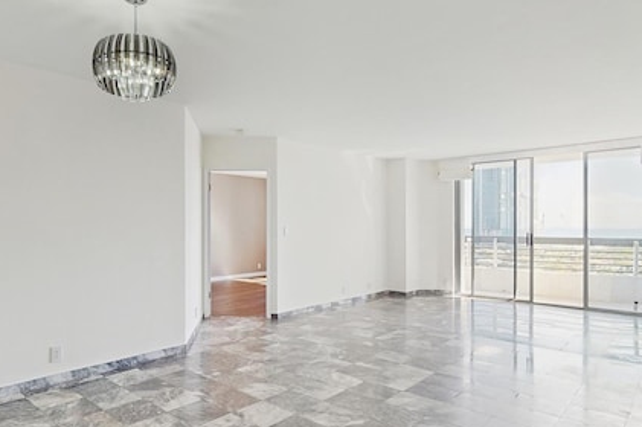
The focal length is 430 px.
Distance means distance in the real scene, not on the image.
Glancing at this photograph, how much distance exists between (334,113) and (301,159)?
5.72ft

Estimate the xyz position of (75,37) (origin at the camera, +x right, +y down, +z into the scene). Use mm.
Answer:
(-1656, -1183, 2775)

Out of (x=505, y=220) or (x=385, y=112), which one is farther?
(x=505, y=220)

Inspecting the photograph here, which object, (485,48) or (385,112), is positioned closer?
(485,48)

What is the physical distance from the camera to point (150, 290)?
4059 mm

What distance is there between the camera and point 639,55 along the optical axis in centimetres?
347

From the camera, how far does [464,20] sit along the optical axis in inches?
110

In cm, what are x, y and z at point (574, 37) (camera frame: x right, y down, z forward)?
(166, -117, 309)

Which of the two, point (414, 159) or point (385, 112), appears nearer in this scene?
point (385, 112)

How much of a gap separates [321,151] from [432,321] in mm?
3055

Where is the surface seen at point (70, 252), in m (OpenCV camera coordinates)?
(-2.14, 0.33, 3.48)

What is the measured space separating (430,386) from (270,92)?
298 cm

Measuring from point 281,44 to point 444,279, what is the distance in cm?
651

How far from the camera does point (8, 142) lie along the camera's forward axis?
123 inches

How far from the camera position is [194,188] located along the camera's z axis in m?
5.16

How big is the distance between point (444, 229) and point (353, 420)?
596cm

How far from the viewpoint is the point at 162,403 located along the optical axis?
3.14 metres

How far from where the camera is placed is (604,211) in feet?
24.0

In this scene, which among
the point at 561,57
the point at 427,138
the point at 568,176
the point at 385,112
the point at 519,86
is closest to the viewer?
the point at 561,57

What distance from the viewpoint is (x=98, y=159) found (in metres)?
3.68

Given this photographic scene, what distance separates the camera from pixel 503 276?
8.06m

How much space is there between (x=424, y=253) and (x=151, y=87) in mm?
7132

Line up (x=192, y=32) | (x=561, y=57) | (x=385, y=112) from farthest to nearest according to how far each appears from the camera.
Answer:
1. (x=385, y=112)
2. (x=561, y=57)
3. (x=192, y=32)
